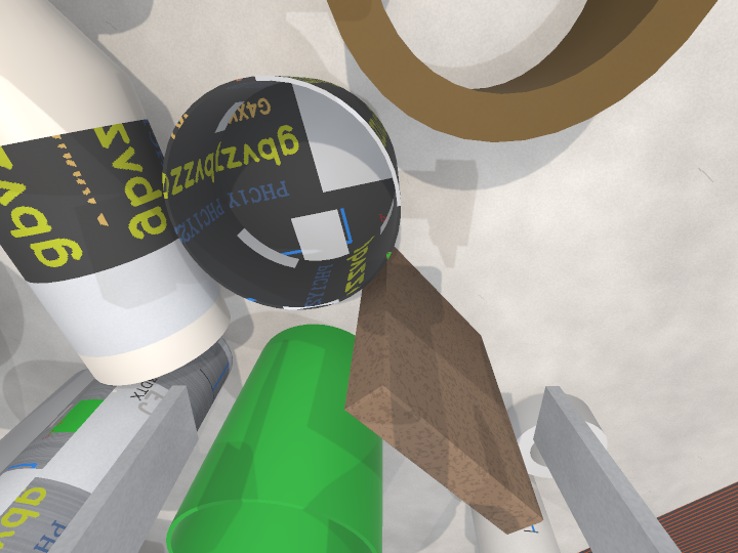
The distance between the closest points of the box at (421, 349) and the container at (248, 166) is 0.5 cm.
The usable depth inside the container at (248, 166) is 4.1 cm.
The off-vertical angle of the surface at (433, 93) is 90°.
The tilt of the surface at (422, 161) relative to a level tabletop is 0°.
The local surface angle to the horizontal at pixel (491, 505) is 0°.
